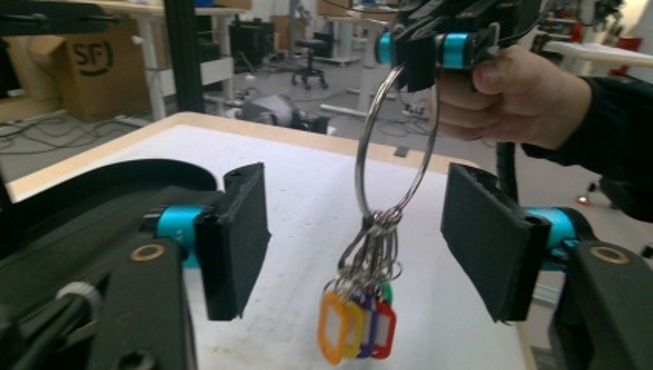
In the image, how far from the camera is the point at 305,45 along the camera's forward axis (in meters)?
3.432

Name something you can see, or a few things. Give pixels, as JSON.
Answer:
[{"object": "key ring", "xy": [395, 139]}]

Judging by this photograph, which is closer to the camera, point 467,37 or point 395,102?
point 467,37

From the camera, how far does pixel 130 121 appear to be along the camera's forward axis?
217.9 centimetres

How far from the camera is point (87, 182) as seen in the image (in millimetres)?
356

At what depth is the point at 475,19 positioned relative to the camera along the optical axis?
0.159m

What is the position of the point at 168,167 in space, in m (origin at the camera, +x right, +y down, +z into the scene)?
(-0.187, -0.021, 0.395)

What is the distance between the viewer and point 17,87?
2077 millimetres

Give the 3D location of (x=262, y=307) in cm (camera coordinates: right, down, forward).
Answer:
(-4.9, 9.5, 25.7)

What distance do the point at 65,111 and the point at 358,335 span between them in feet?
9.243

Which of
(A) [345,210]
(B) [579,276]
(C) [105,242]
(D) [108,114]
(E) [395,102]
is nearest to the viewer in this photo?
(B) [579,276]

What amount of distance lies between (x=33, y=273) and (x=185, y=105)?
1201 mm

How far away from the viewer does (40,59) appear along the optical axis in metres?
2.037

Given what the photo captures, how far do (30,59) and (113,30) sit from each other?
53.9 cm

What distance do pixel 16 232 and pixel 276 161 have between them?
0.289 metres

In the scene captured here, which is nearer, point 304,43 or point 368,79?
point 368,79

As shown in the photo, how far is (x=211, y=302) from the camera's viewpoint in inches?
3.26

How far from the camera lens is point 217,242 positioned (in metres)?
0.078
